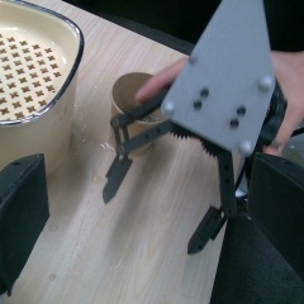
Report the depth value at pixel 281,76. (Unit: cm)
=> Pixel 281,76 sits about 22 cm away.
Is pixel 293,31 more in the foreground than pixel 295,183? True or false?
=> false
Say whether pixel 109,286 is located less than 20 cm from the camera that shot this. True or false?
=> false
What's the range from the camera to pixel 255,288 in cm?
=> Roughly 36 cm from the viewpoint.
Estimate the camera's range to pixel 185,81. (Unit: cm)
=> I'd say 15 cm.
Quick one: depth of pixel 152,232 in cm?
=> I'd say 30 cm.
